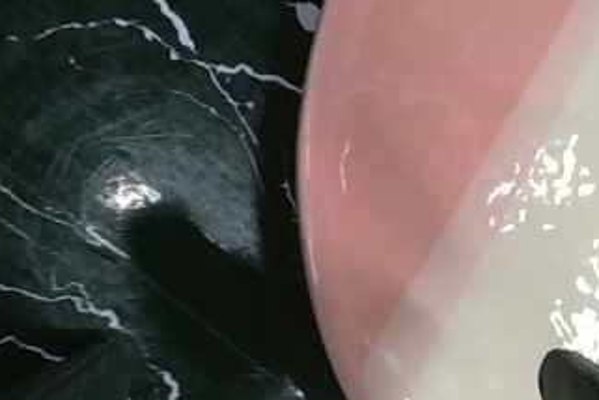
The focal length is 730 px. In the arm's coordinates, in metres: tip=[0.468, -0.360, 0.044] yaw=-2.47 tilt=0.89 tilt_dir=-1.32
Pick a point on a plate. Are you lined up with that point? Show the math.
Plate: at (590, 133)
Spot straight below the gripper: (287, 350)
Offset right in the picture ≈ 0.081 m
Offset up in the picture ≈ 0.054 m
Picture right, in the arm's axes = (cos(yaw), sin(yaw)) = (cos(-2.47), sin(-2.47)) = (-0.783, -0.622)
Picture up, in the arm's axes = (-sin(yaw), cos(yaw)) = (0.622, -0.783)
Move = offset right × picture right + offset up × picture up = 0.081 × (-0.783, -0.622) + 0.054 × (0.622, -0.783) = (-0.030, -0.093) m
Goal = tip + move = (0.468, -0.360) + (-0.030, -0.093) = (0.438, -0.453) m
Length of the move = √((-0.030)² + (-0.093)²) = 0.098 m
Lined up (within 0.02 m)? 0.098 ≥ 0.02, so no
